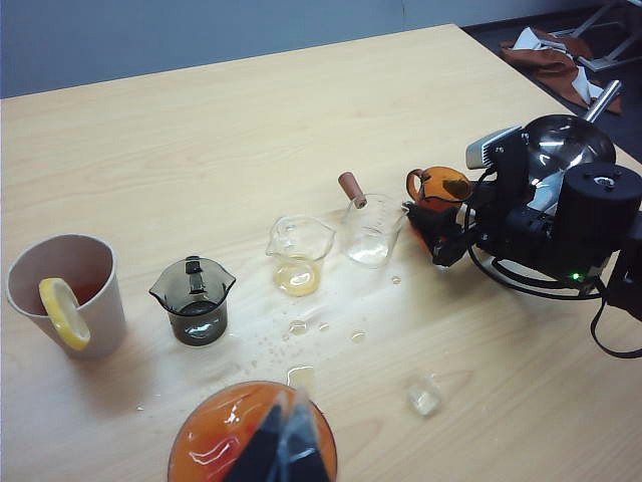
The sideways correction needed to align the end effector with the lemon slice is 6.7 inches to the left.
The fingertips would draw level with the lemon slice after a forward move of 7.0 inches.
